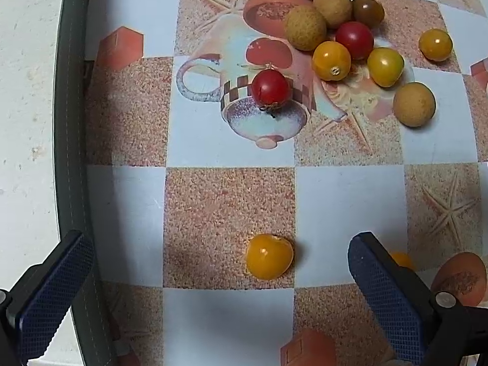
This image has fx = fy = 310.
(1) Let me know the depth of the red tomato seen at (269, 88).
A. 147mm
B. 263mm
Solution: A
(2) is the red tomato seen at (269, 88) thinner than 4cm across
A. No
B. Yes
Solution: B
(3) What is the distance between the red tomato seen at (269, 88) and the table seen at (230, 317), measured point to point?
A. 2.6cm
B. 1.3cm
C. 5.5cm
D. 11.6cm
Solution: D
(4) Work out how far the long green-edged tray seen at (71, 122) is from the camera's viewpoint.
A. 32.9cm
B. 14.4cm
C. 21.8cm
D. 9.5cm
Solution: B
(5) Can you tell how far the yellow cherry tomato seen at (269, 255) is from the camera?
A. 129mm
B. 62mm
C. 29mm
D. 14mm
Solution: A
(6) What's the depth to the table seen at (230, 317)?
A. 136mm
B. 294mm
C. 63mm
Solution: A
